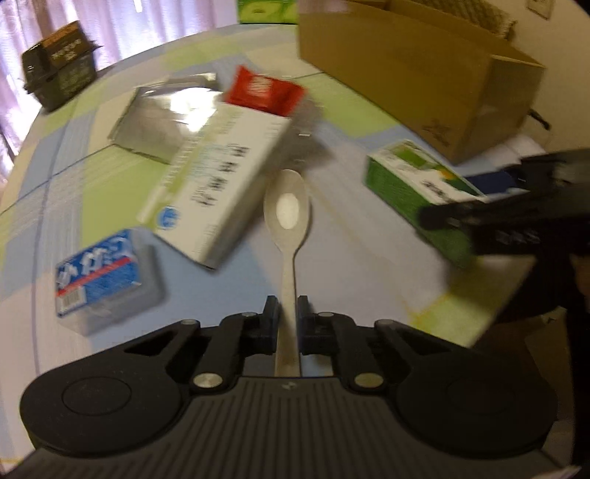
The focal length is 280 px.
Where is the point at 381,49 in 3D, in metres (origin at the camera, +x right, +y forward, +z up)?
(0.106, 0.249, 0.211)

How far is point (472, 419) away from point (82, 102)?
0.66 metres

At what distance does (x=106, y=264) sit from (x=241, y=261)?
0.10 metres

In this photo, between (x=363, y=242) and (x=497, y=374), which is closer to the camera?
(x=497, y=374)

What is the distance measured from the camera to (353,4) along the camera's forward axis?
0.23 metres

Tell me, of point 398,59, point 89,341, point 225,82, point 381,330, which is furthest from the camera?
point 225,82

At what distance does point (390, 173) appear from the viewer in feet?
0.65

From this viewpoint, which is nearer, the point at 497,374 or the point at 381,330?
the point at 497,374

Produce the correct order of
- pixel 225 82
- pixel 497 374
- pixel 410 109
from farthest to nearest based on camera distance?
1. pixel 225 82
2. pixel 410 109
3. pixel 497 374

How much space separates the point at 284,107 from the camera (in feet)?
0.68

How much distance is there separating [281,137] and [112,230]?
0.17 metres

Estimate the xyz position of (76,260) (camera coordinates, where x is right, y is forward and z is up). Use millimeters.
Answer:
(-158, 159, -19)

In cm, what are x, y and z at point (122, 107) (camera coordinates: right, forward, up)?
(-27.0, 35.2, 20.8)

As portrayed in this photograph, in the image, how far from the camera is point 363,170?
0.25 meters

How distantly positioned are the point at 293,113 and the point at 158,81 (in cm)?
35.1

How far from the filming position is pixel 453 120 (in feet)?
0.71

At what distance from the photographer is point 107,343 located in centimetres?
15.5

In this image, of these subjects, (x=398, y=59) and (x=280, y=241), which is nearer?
(x=280, y=241)

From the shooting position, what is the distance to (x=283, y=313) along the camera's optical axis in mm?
160

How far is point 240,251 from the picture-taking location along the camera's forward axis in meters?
0.20

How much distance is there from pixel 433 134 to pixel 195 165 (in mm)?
239

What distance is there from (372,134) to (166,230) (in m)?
0.23

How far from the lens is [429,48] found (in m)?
0.19
